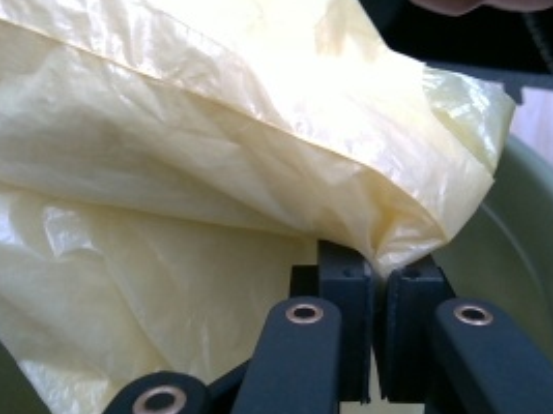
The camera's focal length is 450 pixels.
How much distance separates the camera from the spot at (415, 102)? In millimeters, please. 91 mm
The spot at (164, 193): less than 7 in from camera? yes
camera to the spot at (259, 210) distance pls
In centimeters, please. 9.5 cm
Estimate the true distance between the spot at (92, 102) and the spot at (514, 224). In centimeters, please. 14.8 cm
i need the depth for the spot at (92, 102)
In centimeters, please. 8.7 cm
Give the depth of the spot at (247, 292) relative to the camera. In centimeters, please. 12.4 cm
